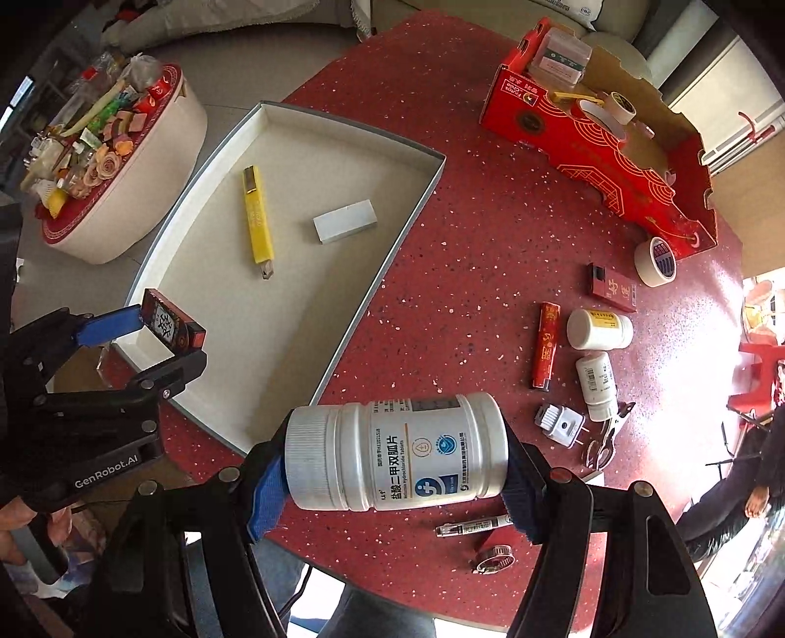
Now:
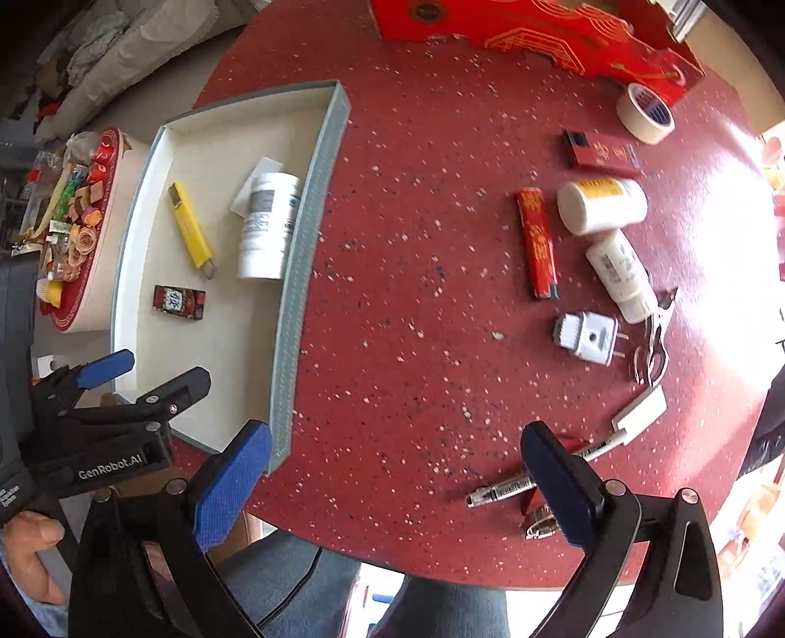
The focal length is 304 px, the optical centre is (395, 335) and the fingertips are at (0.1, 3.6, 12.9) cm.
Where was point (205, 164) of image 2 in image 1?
[289, 163]
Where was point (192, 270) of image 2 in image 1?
[245, 260]
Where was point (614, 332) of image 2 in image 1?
[581, 425]
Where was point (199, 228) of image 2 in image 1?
[268, 225]
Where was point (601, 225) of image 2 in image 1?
[594, 345]
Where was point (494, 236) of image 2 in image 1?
[516, 332]
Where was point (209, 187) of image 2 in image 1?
[288, 188]
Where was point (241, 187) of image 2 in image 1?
[322, 205]
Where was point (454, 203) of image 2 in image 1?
[495, 296]
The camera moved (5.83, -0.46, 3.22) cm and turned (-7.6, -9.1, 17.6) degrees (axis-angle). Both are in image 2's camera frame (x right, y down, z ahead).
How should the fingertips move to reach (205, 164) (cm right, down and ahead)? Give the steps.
Same point in image 1: (289, 163)
Lens distortion: too large to triangulate
Estimated depth ≈ 19.4 cm
Right of the camera ≈ -16.5 cm
Down from the camera ≈ -14.9 cm
From the fingertips = (right, down, depth) − fingertips = (-16.5, -14.9, 19.4) − (0.1, 3.6, 12.9) = (-16.6, -18.5, 6.5) cm
Between the fingers? no
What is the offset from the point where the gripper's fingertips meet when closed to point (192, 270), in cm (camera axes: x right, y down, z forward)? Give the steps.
Same point in image 1: (245, 260)
Lens distortion: too large to triangulate
Estimated depth ≈ 19.9 cm
Right of the camera ≈ -16.3 cm
Down from the camera ≈ -5.2 cm
From the fingertips = (right, down, depth) − fingertips = (-16.3, -5.2, 19.9) − (0.1, 3.6, 12.9) = (-16.4, -8.8, 7.0) cm
Between the fingers? no
